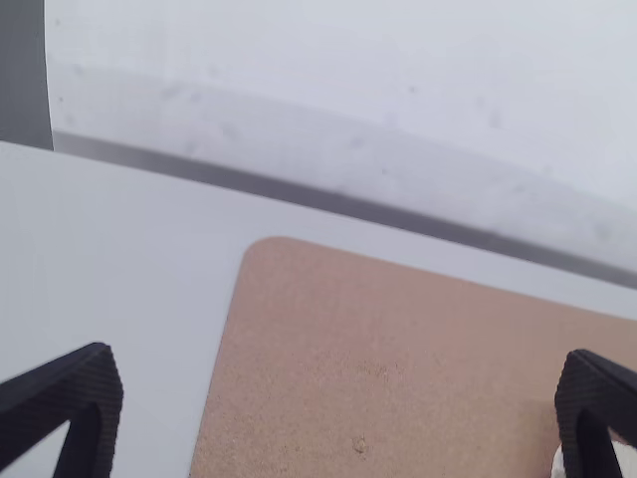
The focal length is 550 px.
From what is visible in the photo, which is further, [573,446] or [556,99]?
[556,99]

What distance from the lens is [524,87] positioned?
522mm

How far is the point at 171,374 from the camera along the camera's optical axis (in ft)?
1.272

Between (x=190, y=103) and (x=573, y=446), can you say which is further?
(x=190, y=103)

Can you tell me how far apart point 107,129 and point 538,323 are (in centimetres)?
55.2

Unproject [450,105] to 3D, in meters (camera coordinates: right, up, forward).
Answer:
(0.113, 0.151, 0.553)

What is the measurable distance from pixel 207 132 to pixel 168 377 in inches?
12.95

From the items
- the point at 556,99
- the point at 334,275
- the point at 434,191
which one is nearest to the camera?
the point at 334,275

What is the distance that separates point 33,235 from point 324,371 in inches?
11.48

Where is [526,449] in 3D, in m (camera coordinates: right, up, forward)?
(0.154, -0.169, 0.412)

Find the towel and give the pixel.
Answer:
(626, 461)

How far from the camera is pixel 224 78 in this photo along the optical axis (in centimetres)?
55.9

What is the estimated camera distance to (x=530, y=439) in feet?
1.376

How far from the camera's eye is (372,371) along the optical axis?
0.431 meters

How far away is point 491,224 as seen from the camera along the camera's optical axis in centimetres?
67.0

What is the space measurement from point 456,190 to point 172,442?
435 mm

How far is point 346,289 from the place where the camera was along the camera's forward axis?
478mm

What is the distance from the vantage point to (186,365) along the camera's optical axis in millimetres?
396
